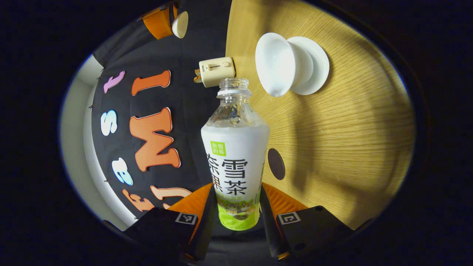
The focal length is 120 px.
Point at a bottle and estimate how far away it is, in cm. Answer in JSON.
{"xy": [235, 129], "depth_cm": 7.7}
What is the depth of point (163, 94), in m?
0.53
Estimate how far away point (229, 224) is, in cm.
10.5
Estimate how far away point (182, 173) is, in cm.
51.9
